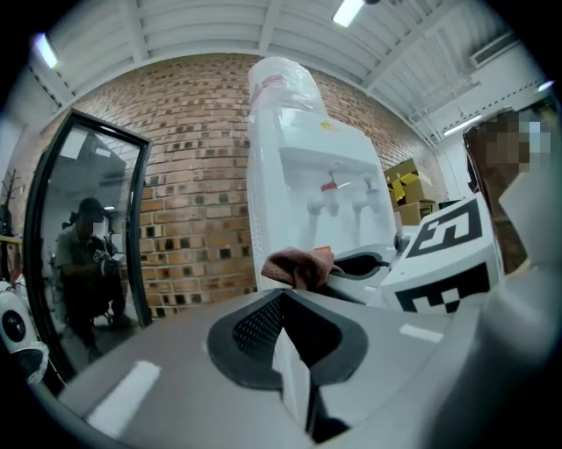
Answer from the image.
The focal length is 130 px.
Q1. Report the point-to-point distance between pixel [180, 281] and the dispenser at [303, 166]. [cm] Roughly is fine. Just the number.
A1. 61

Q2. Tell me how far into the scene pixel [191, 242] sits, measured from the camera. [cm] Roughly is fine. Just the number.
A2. 49

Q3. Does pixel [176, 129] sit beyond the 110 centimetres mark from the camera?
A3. Nope

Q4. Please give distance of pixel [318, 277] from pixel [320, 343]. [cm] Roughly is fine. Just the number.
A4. 8

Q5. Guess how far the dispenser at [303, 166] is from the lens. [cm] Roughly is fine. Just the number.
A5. 23

